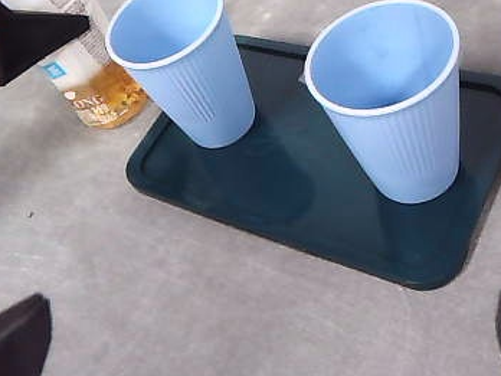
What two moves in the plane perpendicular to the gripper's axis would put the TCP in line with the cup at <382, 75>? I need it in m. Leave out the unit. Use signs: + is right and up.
(0.07, -0.03)
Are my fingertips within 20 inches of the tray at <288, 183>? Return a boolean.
true
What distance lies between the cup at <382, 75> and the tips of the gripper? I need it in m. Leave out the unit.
0.30
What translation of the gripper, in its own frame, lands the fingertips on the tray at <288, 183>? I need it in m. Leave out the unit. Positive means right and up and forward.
(0.01, -0.11, 0.31)
